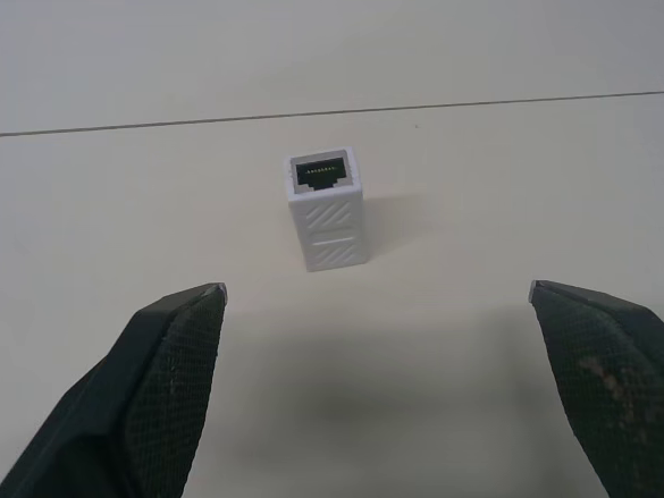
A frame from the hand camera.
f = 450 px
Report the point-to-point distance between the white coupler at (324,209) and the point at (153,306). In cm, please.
about 5.8 centimeters
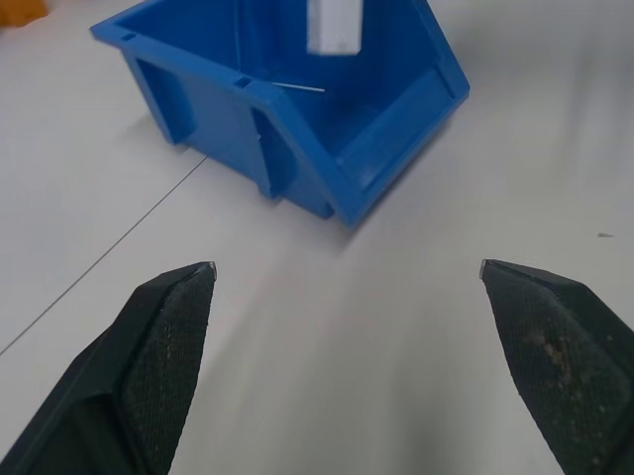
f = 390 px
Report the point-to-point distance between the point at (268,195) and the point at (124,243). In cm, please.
about 8.8 centimeters
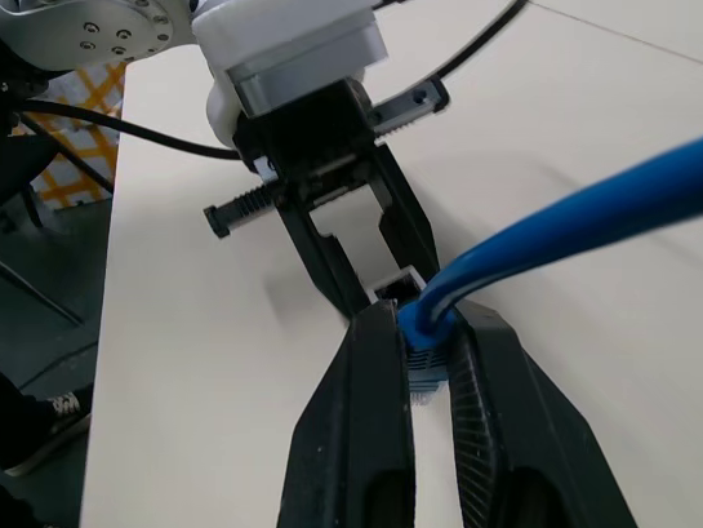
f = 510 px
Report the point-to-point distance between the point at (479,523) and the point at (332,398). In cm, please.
about 2.5 centimeters
